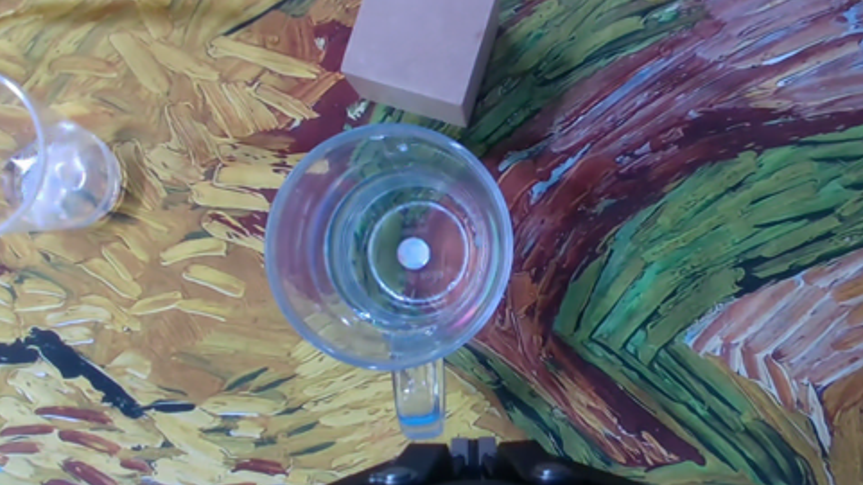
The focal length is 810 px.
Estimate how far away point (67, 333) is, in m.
0.426
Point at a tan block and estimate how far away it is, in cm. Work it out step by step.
Pixel: (420, 44)
Edge pixels: (357, 19), (487, 58)
Apparent span = sqrt((487 - 357)**2 + (58 - 19)**2) = 136 px
True span ~ 6.2 cm
Depth = focal length * true span / apparent span = 810 * 6.2 / 136 = 36.9 cm
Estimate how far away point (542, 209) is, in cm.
42.4
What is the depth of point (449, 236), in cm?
40.1
